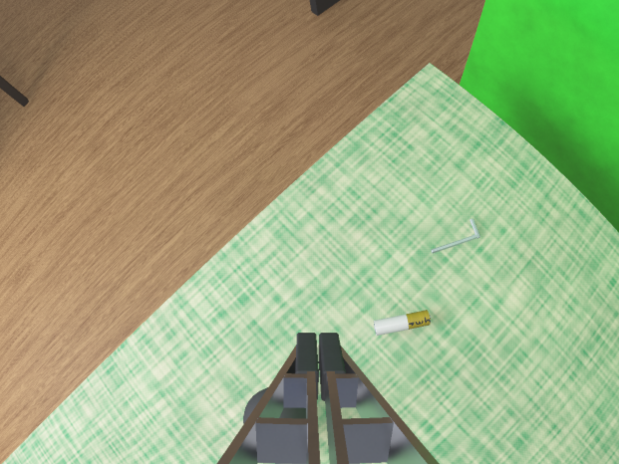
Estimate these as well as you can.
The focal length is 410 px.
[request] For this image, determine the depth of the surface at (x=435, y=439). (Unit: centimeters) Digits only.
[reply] 33.2
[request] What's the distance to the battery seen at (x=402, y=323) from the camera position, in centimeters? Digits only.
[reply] 35.1
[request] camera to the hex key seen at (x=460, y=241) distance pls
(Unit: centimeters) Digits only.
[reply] 37.5
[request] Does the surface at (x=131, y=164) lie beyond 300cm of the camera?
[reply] nope
